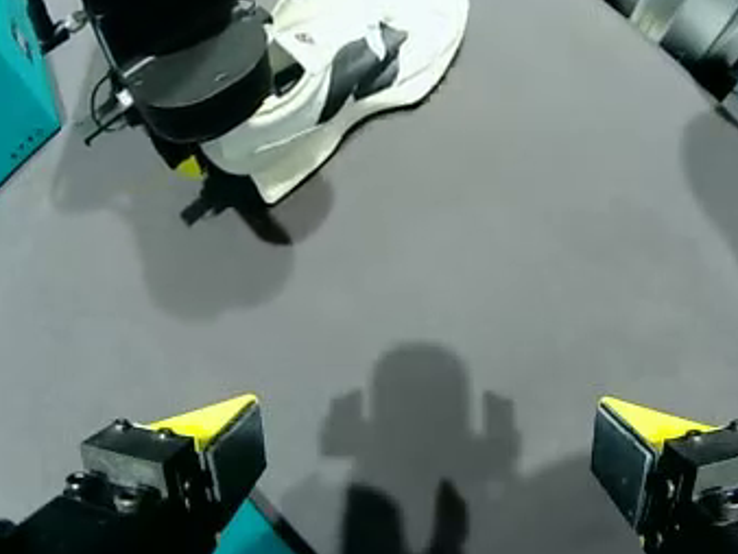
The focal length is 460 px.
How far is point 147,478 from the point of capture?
0.069 metres

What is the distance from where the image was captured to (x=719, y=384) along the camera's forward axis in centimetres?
30.6

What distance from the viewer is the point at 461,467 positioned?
305 mm

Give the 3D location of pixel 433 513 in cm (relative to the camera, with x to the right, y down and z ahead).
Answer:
(3.9, 16.9, 29.6)

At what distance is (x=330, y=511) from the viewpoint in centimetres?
29.9

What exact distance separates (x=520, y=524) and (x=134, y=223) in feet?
1.289

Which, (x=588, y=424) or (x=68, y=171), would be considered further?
(x=68, y=171)

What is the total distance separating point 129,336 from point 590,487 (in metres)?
0.376

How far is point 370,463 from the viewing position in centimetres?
30.9

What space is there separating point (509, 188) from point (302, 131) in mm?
175

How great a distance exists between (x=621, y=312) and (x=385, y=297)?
189 millimetres

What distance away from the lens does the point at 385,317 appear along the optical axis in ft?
1.114

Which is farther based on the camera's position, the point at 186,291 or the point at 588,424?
the point at 186,291

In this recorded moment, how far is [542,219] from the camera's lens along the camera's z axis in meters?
0.358

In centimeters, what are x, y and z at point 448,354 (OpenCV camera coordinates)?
(5.7, 5.7, 33.0)

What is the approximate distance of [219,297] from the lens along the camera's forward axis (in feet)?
1.145

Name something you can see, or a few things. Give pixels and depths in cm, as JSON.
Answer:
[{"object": "shoe", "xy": [346, 79], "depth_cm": 31.7}]

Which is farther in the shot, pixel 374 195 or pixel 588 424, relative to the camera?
pixel 374 195
